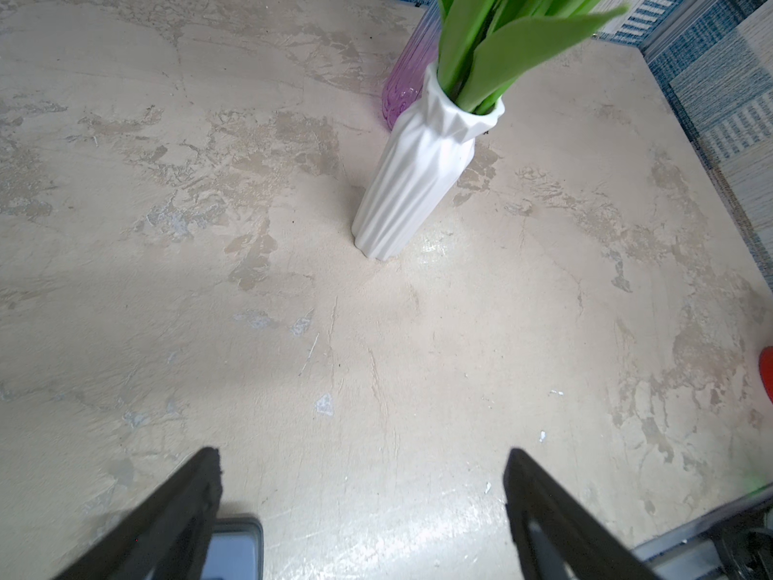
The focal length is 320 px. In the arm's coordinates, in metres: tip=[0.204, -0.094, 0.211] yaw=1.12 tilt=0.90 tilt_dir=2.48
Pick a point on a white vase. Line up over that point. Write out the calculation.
White vase: pixel (427, 153)
Going straight down, the gripper lands at: (304, 440)
Error right in the picture ≈ 0.054 m
Error up in the picture ≈ 0.164 m
Picture right, in the arm's axes = (cos(yaw), sin(yaw)) = (cos(1.12), sin(1.12)) = (0.436, 0.900)
Picture up, in the arm's axes = (-sin(yaw), cos(yaw)) = (-0.900, 0.436)
Move = error right · picture right + error up · picture up = 0.054 · (0.436, 0.900) + 0.164 · (-0.900, 0.436) = (-0.124, 0.120) m
New position = tip + move = (0.204, -0.094) + (-0.124, 0.120) = (0.080, 0.026) m
Distance to move = √((-0.124)² + 0.120²) = 0.173 m
Lined up to begin with (within 0.02 m)? 0.173 ≥ 0.02, so no
